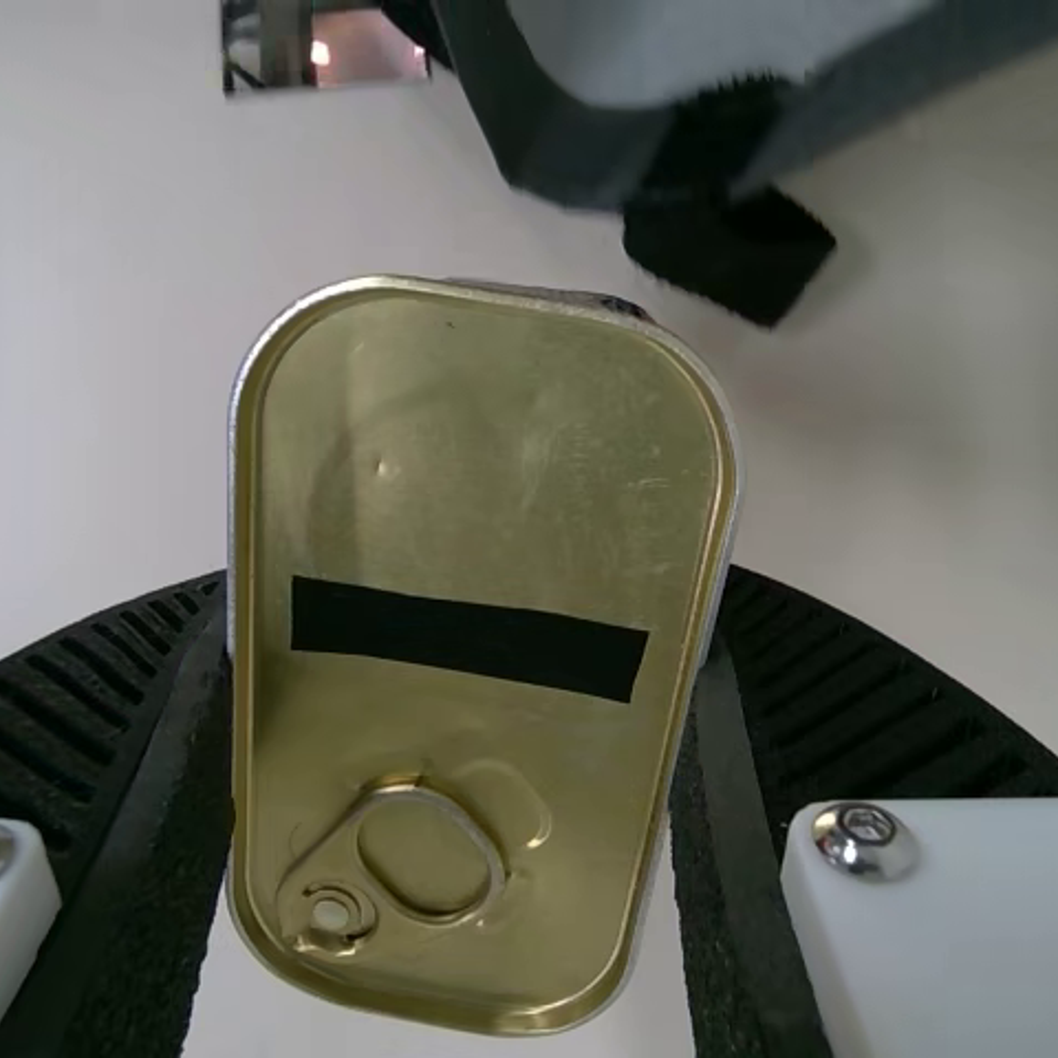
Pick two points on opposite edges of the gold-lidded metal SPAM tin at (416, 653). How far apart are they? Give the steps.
Physical size ≈ 5.3 cm
Edges: (229, 640), (700, 673)
Apparent size = √((700 − 229)² + (673 − 640)²) = 472 px
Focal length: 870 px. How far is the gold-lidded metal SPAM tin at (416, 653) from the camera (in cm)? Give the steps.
Distance = focal length × physical size / apparent size = 870 × 5.3 / 472 = 9.8 cm
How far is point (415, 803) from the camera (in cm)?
10.1
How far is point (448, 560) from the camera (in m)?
0.10
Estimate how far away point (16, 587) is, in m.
0.23
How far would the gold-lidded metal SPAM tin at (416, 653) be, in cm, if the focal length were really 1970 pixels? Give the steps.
Distance = focal length × physical size / apparent size = 1970 × 5.3 / 472 = 22.1 cm
